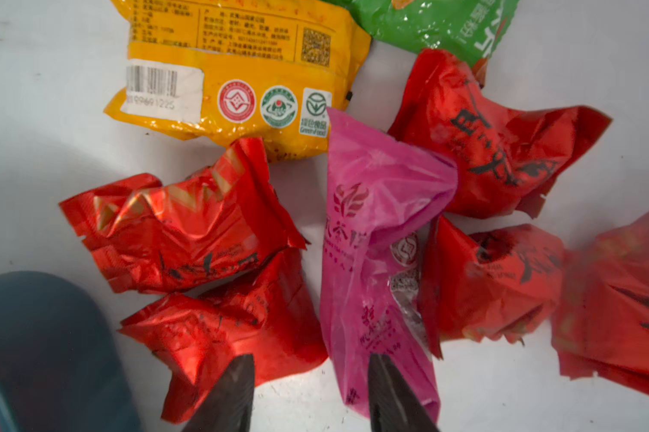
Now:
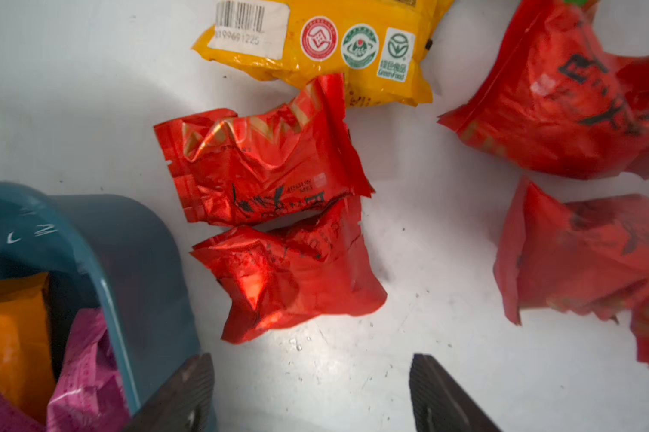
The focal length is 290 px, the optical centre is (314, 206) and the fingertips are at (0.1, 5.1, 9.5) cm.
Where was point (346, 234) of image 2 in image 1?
[285, 289]
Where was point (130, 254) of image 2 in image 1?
[41, 341]
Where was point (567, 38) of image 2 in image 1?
[457, 94]
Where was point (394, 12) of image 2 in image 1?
[308, 73]
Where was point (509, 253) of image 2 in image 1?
[429, 288]
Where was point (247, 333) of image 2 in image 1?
[187, 411]
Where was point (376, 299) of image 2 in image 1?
[321, 351]
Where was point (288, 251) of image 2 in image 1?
[223, 320]
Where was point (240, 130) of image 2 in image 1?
[158, 201]
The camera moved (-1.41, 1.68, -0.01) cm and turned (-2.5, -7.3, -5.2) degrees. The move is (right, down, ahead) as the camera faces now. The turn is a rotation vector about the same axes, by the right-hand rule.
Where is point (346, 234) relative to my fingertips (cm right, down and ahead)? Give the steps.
Same point in image 1: (285, 289)
Lens distortion: small
Corrected for the turn = (285, 289) rotated by (2.5, 7.3, 5.2) degrees = (315, 274)
Shift in y = 274 − 234 = 40 px
Pixels from centre = 274 − 206 = 68 px
Depth = (focal length × move down − pixels from centre × move ahead) / shift = (290 × 1.68 − 68 × (-0.01)) / 40 = (487.2 − (-0.68)) / 40 = 487.88 / 40 = 12.2 cm
Right of the camera = (x − centre x) × depth / focal length = (346 − 314) × 12.2 / 290 = 1.3 cm
Down from the camera = (y − centre y) × depth / focal length = (234 − 206) × 12.2 / 290 = 1.2 cm
Offset = (right, down, depth) − fingertips = (1.3, 1.2, 12.2) − (0.1, 5.1, 9.5) = (1.2, -3.9, 2.7) cm
Would closing now pinch that exact spot? no
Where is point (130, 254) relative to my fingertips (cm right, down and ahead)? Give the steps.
Same point in image 1: (41, 341)
Lens distortion: small, but non-square pixels can throw off triangulation
Depth by eye ≈ 12.7 cm
Right of the camera = (x − centre x) × depth / focal length = (130 − 314) × 12.7 / 290 = -8.1 cm
Down from the camera = (y − centre y) × depth / focal length = (254 − 206) × 12.7 / 290 = 2.1 cm
Offset = (right, down, depth) − fingertips = (-8.1, 2.1, 12.7) − (0.1, 5.1, 9.5) = (-8.2, -3.0, 3.2) cm
Would closing now pinch that exact spot? no
